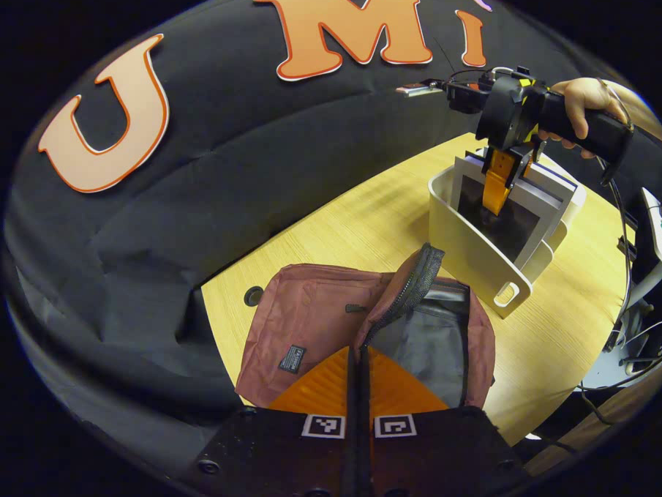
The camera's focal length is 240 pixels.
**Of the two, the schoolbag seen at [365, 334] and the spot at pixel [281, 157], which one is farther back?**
spot at pixel [281, 157]

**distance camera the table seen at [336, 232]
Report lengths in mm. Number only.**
561

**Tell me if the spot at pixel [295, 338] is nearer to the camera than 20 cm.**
No

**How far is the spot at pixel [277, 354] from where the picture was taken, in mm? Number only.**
325

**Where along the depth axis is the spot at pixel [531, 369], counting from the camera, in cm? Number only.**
24.1

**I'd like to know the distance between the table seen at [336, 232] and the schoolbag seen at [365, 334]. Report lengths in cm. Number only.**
43.4

